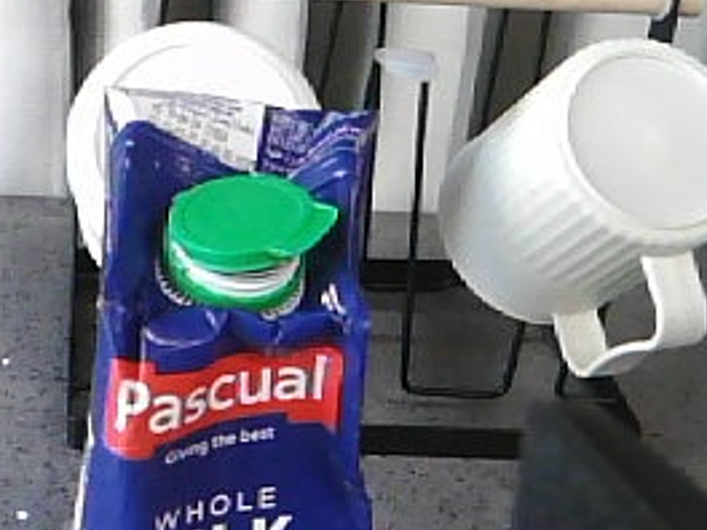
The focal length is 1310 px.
From the viewpoint of this photo, pixel x=483, y=41 is 0.67 m away.
In terms of distance to the camera, between pixel x=30, y=461 and pixel x=285, y=212 the larger belongs to pixel x=30, y=461.
The camera sees pixel x=413, y=520 at a depth of 0.49 m.
The camera is separated from pixel x=17, y=178 by 0.67 m.
Comparing pixel x=129, y=472 with pixel x=451, y=426, the nearer to the camera is pixel x=129, y=472.
distance from pixel x=285, y=212 to pixel x=451, y=426 is roughly 0.29 m
